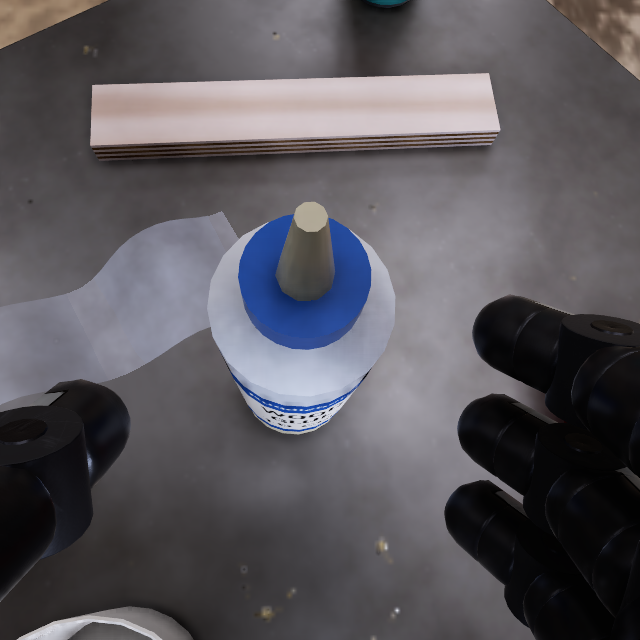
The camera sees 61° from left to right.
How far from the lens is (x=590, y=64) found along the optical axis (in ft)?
1.460

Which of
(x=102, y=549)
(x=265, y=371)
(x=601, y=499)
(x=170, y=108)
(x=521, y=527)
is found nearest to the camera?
(x=601, y=499)

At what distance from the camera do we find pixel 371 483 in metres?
0.342

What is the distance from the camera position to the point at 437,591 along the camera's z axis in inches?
12.88

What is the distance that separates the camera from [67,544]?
0.406ft

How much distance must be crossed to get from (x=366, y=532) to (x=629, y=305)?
245 mm

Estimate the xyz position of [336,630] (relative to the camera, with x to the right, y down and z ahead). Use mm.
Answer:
(10, 183, 318)

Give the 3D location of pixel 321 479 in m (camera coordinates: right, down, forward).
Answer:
(0.001, 0.101, 0.341)

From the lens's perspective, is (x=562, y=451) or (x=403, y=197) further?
(x=403, y=197)

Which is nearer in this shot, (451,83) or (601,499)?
(601,499)

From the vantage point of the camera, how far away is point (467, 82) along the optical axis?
409mm

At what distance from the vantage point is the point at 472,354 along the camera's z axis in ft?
1.213

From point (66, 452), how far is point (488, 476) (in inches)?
11.46

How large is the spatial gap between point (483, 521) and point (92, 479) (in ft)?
0.351

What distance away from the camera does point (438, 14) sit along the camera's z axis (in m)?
0.450

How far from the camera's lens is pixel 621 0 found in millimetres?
1595

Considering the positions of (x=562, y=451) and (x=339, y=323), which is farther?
(x=339, y=323)

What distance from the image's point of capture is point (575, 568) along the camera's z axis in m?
0.135

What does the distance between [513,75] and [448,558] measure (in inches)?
14.49

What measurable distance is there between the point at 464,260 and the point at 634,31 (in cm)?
163.2

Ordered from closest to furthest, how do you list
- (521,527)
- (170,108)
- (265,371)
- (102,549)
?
(521,527) < (265,371) < (102,549) < (170,108)

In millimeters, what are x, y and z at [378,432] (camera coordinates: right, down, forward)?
(38, 73, 351)

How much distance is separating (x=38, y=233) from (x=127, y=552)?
22.1 centimetres
